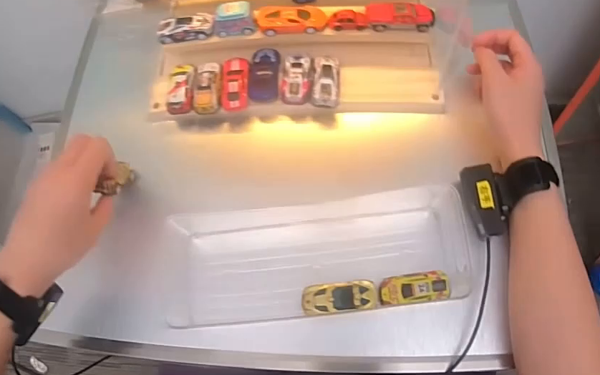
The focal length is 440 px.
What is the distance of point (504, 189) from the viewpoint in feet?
1.269

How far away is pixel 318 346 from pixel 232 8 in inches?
13.92

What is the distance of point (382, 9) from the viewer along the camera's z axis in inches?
16.93

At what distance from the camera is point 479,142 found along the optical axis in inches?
18.03

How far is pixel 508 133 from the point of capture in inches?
15.41

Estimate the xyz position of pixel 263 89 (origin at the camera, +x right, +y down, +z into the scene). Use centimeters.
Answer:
(-3.8, -10.4, 46.2)

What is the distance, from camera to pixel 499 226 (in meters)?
0.383

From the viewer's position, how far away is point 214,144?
47.5 centimetres

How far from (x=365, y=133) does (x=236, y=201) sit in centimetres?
15.6

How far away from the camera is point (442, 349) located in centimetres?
38.2

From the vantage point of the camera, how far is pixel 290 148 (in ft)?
1.556

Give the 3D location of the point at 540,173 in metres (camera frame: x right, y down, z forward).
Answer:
(0.221, -0.016, 0.363)

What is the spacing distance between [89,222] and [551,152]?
0.479 metres

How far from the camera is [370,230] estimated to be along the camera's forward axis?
1.380 ft

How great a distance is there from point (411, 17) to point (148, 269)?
38.0 centimetres

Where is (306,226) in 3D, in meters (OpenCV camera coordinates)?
(0.007, 0.037, 0.426)
